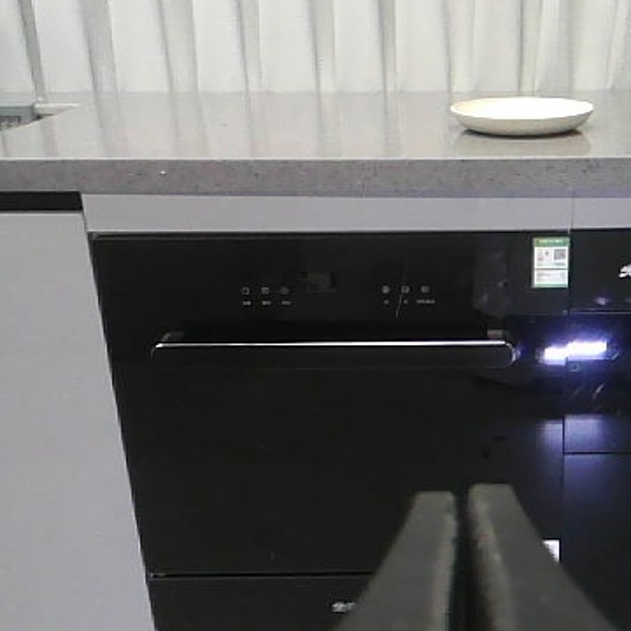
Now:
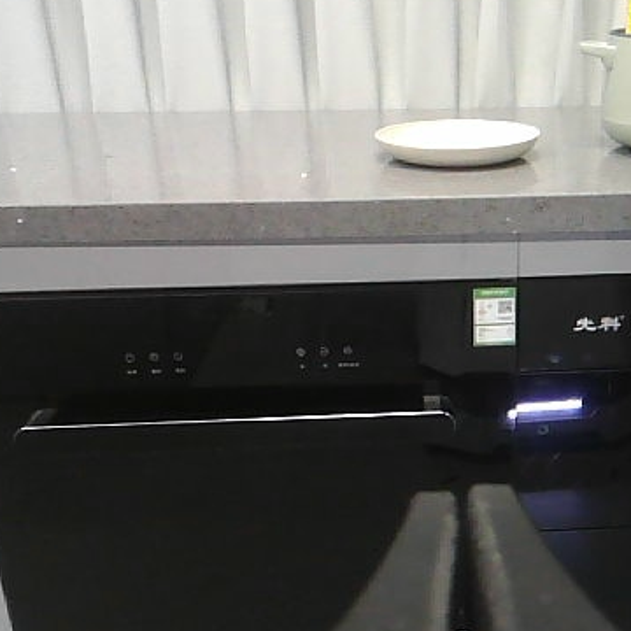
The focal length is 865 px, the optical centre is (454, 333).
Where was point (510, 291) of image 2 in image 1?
[565, 241]
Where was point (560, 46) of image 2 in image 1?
[613, 35]
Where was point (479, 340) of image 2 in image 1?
[537, 283]
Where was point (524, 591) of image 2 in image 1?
on the gripper
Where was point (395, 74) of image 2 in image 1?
[464, 60]
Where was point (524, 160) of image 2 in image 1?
[579, 131]
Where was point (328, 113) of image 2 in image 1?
[404, 93]
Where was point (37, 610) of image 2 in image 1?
[159, 506]
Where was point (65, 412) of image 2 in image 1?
[191, 334]
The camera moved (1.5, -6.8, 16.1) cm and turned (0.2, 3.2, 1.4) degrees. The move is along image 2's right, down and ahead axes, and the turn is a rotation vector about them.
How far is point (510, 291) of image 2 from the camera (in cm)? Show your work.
In image 1: (565, 241)
Lens distortion: small
With the camera's turn undone = (565, 241) rotated by (-0.2, -3.2, -1.4) degrees = (514, 242)
Shift in y = 242 − 291 = -49 px
Pixels from centre = 242 − 333 = -91 px
Depth = (focal length × move down − pixels from centre × move ahead) ÷ shift = (865 × (-6.8) − (-91) × 16.1) ÷ (-49) = (-5882 − (-1465.1)) ÷ (-49) = -4416.9 ÷ (-49) = 90.1 cm
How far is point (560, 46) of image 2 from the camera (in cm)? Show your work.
In image 1: (613, 35)
Lens distortion: small
With the camera's turn undone = (613, 35) rotated by (-0.2, -3.2, -1.4) degrees = (556, 38)
Shift in y = 38 − 46 = -8 px, too small to triangulate
Depth ≈ 139.3 cm
